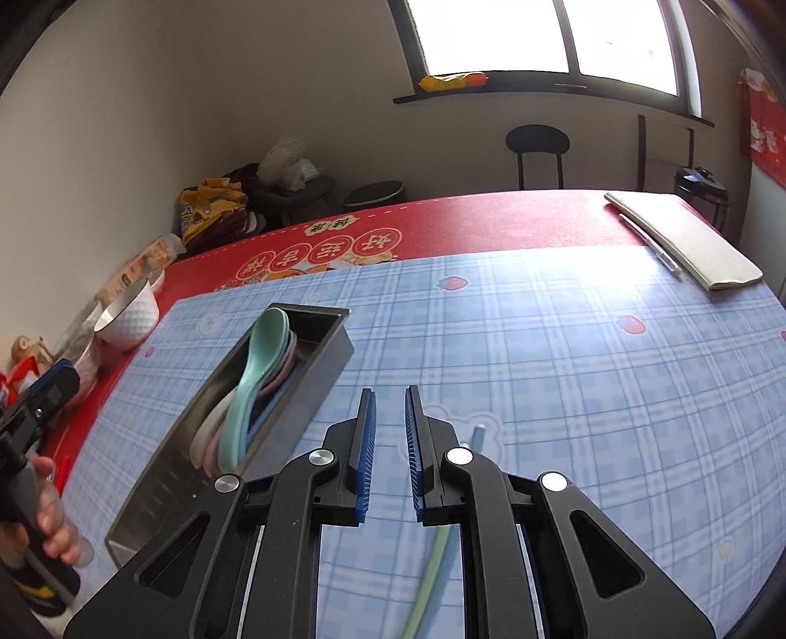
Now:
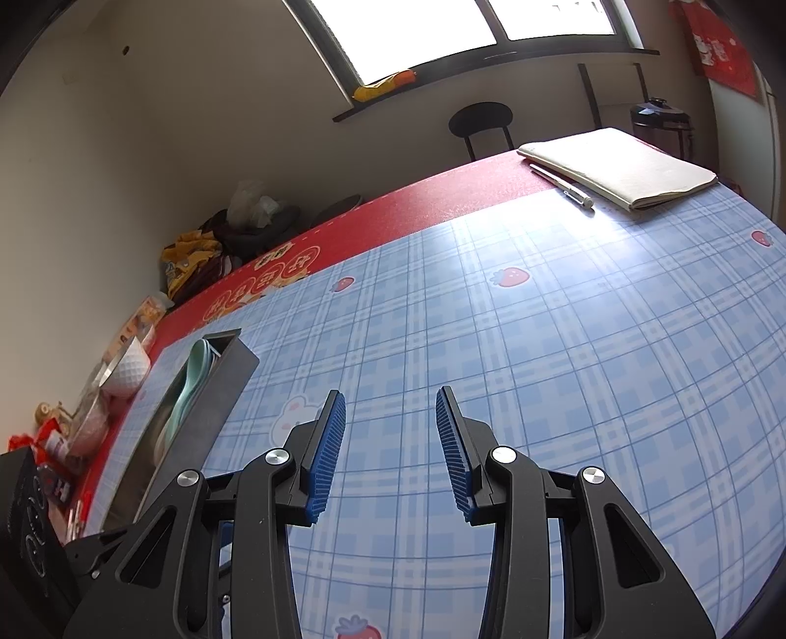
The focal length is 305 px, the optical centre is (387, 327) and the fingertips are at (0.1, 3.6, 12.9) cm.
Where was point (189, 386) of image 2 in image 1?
[258, 367]
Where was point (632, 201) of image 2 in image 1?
[713, 282]
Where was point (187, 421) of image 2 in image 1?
[269, 419]
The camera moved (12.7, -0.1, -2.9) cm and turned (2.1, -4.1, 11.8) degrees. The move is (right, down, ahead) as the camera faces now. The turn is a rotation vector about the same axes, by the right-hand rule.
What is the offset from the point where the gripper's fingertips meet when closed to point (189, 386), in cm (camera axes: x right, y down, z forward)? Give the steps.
Match in image 1: (258, 367)
Lens distortion: too large to triangulate
Estimated depth ≈ 26.6 cm
Right of the camera ≈ -20.7 cm
Down from the camera ≈ 6.2 cm
Offset = (right, down, depth) − fingertips = (-20.7, 6.2, 26.6) − (0.1, 3.6, 12.9) = (-20.8, 2.6, 13.7) cm
Between the fingers? no
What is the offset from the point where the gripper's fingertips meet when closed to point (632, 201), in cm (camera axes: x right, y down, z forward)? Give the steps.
Match in image 1: (713, 282)
Lens distortion: too large to triangulate
Estimated depth ≈ 18.5 cm
Right of the camera ≈ 21.7 cm
Down from the camera ≈ -11.1 cm
Offset = (right, down, depth) − fingertips = (21.7, -11.1, 18.5) − (0.1, 3.6, 12.9) = (21.6, -14.7, 5.6) cm
Between the fingers? no
